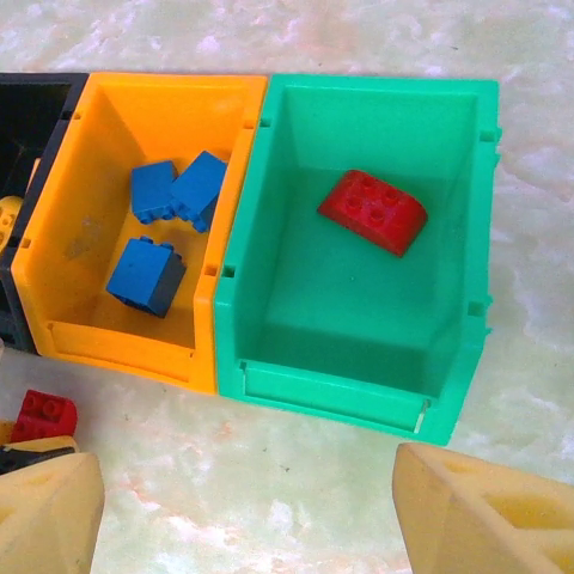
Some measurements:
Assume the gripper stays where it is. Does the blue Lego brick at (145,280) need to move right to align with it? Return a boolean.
true
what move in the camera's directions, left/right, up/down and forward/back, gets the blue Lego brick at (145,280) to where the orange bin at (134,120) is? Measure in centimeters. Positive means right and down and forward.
[-1, -11, +3]
